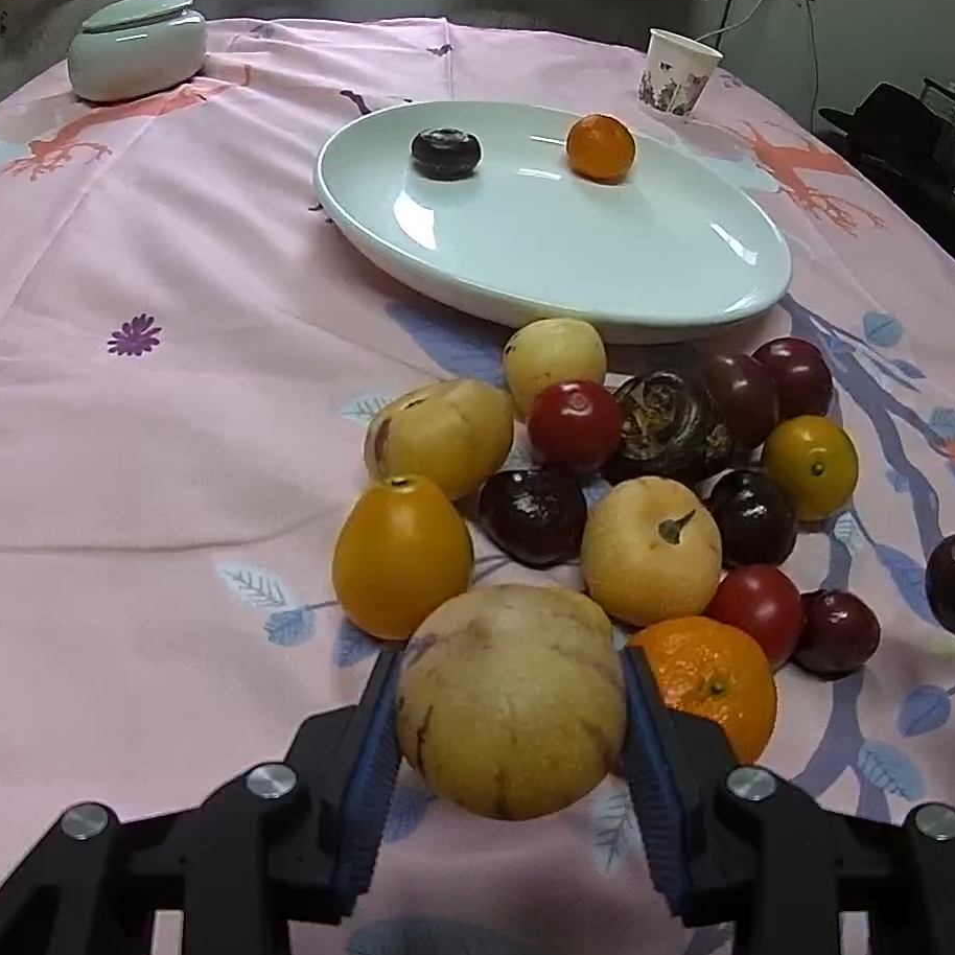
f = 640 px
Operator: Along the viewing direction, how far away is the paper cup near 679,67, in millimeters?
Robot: 478
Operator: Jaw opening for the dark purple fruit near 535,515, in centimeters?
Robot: 3.1
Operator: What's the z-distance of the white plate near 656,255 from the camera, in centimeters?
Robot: 33.1
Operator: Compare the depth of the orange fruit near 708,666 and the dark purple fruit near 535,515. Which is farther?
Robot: dark purple fruit
